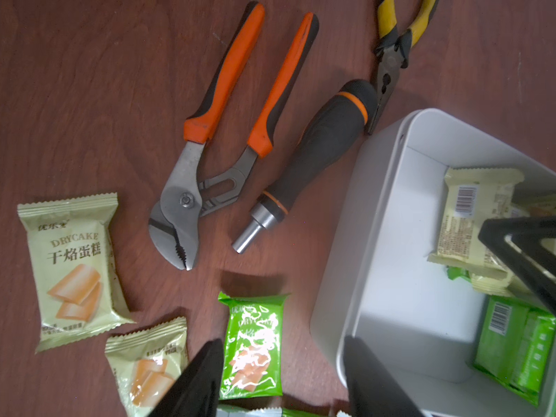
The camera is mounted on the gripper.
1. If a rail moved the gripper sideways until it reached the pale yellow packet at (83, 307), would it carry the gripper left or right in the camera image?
Left.
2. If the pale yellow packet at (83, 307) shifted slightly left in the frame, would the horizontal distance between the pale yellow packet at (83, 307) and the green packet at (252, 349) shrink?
No.
